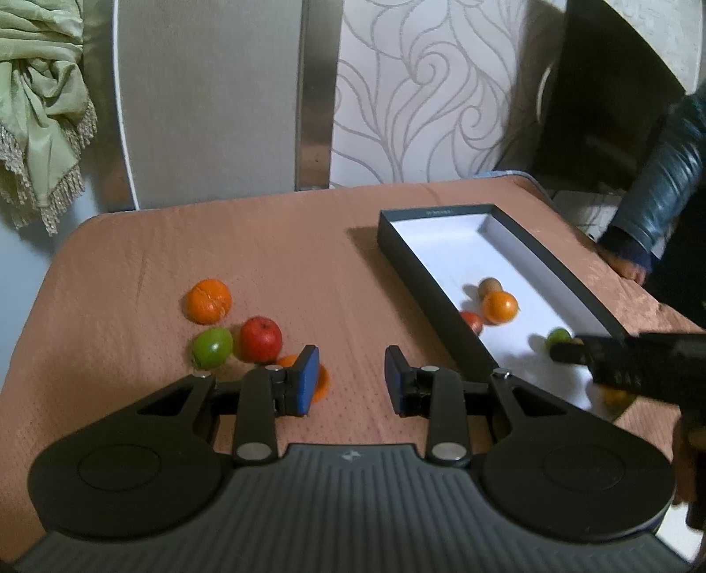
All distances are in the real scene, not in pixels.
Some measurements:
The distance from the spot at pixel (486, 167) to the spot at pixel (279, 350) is 671 millimeters.
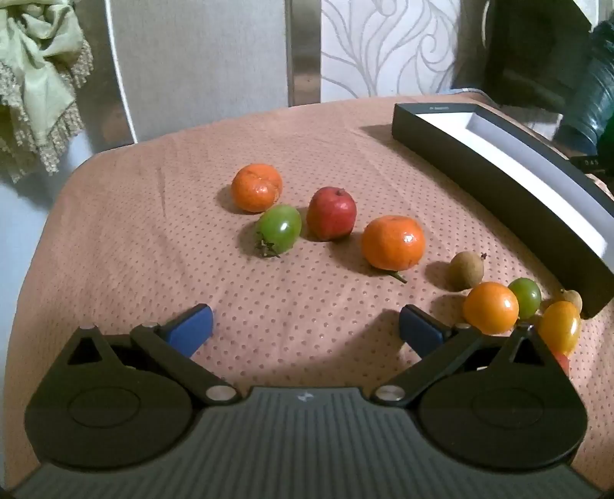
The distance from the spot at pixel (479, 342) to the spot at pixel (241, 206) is 178 millimeters.
